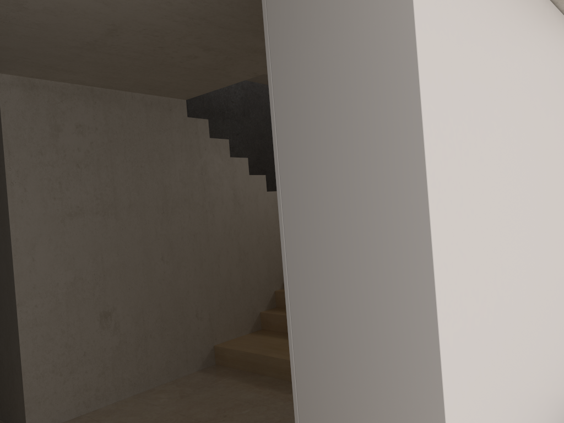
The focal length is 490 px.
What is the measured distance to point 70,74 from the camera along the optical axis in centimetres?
350

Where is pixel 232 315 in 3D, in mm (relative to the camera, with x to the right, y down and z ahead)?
(-487, 1026, 4825)

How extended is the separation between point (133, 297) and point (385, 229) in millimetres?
2988

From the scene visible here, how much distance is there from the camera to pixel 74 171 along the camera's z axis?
12.2 feet

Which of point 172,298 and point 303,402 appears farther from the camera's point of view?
point 172,298

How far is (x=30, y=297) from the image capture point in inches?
135

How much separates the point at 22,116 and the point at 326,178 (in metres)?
2.71

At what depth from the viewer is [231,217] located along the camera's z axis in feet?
16.0

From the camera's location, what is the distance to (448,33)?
1.63 m

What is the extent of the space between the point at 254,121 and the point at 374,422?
5137 millimetres

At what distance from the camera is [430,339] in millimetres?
1469

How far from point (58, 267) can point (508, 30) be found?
3231 millimetres

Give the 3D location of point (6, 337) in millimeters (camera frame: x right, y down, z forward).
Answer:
(-1980, 908, 3508)

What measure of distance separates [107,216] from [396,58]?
300 cm

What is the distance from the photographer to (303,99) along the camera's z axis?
1737 mm

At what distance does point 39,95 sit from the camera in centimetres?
354

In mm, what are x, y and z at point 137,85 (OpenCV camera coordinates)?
(-1163, -1012, 3927)

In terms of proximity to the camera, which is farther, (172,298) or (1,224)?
(172,298)

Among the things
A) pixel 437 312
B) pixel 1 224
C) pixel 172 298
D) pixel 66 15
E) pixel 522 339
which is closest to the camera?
pixel 437 312

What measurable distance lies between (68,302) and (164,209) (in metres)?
1.11

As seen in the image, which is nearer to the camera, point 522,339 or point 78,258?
point 522,339

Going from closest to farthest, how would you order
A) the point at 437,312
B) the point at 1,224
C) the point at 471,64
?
the point at 437,312 < the point at 471,64 < the point at 1,224

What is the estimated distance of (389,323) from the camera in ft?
5.12
